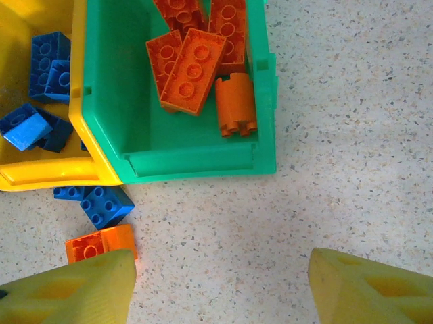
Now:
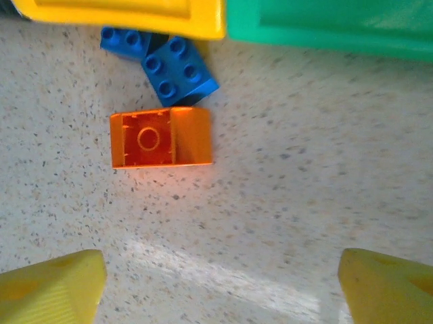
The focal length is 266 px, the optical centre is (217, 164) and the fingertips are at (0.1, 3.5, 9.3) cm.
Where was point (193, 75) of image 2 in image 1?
[111, 207]
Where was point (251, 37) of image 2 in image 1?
[137, 181]
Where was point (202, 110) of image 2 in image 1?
[123, 226]
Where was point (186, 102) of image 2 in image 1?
[111, 224]
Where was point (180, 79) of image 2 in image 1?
[104, 211]
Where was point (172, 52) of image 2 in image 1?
[96, 195]
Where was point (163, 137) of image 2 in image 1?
[99, 250]
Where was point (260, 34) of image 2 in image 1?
[142, 179]
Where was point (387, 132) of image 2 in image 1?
[239, 215]
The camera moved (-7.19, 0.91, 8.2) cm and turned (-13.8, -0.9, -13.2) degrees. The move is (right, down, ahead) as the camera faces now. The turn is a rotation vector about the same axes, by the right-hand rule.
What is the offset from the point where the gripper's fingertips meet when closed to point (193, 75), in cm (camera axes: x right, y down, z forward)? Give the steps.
Same point in image 1: (111, 207)
Lens distortion: small
With the camera's turn undone = (111, 207) rotated by (13.8, 0.9, 13.2) degrees = (116, 118)
Disparity in x = 116 - 193 = -77 px
Pixels from centre = 116 - 217 = -101 px
Depth = (focal length × move right - pixels from centre × move ahead) / disparity = (266 × (-7.19) - (-101) × 8.2) / (-77) = (-1912.54 - (-828.2)) / (-77) = -1084.34 / (-77) = 14.1 cm
Right of the camera = (x - centre x) × depth / focal length = (193 - 217) × 14.1 / 266 = -1.3 cm
Down from the camera = (y - centre y) × depth / focal length = (75 - 164) × 14.1 / 266 = -4.7 cm
Offset = (right, down, depth) - fingertips = (-1.3, -4.7, 14.1) - (0.1, 3.5, 9.3) = (-1.4, -8.2, 4.8) cm
Is that point where the fingertips would close? no
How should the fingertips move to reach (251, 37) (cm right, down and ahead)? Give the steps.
Same point in image 1: (137, 181)
Lens distortion: small
With the camera's turn undone = (137, 181) rotated by (13.8, 0.9, 13.2) degrees = (145, 98)
Disparity in x = 145 - 251 = -106 px
Pixels from centre = 145 - 217 = -72 px
Depth = (focal length × move right - pixels from centre × move ahead) / disparity = (266 × (-7.19) - (-72) × 8.2) / (-106) = (-1912.54 - (-590.4)) / (-106) = -1322.14 / (-106) = 12.5 cm
Right of the camera = (x - centre x) × depth / focal length = (251 - 217) × 12.5 / 266 = 1.6 cm
Down from the camera = (y - centre y) × depth / focal length = (37 - 164) × 12.5 / 266 = -6.0 cm
Offset = (right, down, depth) - fingertips = (1.6, -6.0, 12.5) - (0.1, 3.5, 9.3) = (1.5, -9.5, 3.2) cm
Is that point where the fingertips would close? no
